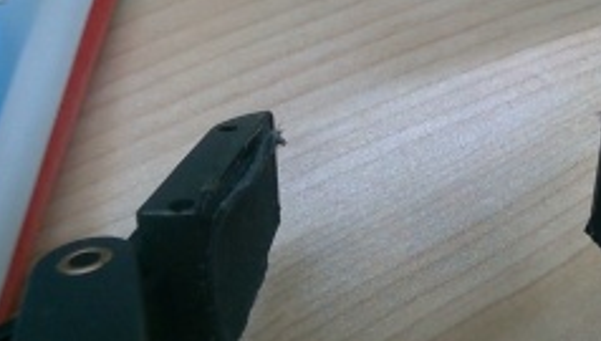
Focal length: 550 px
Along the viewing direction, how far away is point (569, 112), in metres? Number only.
0.132
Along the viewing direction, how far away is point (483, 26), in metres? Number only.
0.146
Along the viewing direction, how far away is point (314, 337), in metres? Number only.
0.112
